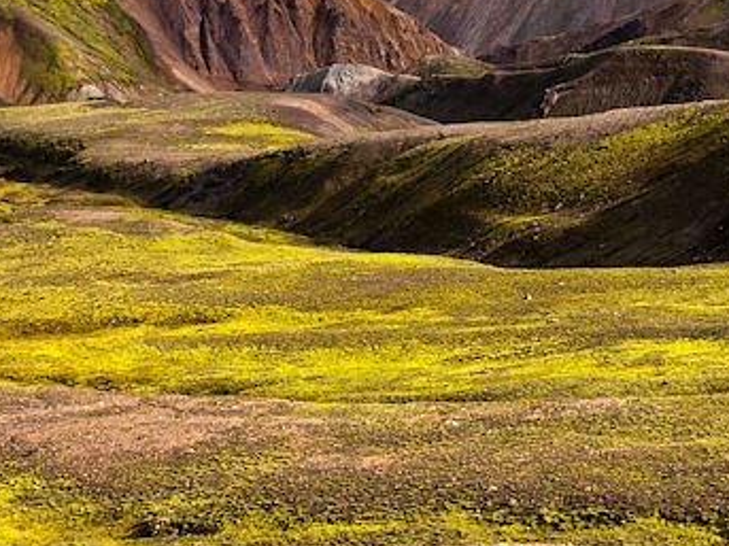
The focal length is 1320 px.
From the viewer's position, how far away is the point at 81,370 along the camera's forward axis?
6290 centimetres

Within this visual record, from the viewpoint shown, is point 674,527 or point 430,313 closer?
point 674,527

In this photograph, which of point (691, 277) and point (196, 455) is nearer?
point (196, 455)

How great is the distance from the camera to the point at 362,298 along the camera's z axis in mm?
79249

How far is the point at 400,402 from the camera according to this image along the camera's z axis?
47.9m

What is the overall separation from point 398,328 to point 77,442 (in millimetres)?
26114

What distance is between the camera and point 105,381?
59.8m

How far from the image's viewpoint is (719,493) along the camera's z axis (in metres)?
31.0

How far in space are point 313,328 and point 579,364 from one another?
21.2 meters

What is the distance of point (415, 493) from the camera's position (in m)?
33.8

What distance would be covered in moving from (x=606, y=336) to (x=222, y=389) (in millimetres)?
16749

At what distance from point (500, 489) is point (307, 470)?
6020 mm

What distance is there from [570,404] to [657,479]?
9.76 meters

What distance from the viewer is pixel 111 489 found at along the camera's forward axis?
123 ft

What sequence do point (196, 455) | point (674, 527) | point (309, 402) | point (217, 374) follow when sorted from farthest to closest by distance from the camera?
point (217, 374) > point (309, 402) > point (196, 455) > point (674, 527)

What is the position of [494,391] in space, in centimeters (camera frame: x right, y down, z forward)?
(472, 431, 4790)

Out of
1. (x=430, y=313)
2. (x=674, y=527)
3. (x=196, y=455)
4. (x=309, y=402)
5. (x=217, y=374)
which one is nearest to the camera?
(x=674, y=527)

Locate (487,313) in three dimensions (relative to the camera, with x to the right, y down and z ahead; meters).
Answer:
(6.58, 2.14, 70.06)

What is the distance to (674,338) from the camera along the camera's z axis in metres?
56.1

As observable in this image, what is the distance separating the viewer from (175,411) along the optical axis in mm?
46617

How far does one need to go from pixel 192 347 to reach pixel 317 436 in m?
26.8

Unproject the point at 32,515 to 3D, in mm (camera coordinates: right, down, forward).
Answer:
(-8749, 6416, 36002)

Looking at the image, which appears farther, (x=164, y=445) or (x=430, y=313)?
(x=430, y=313)
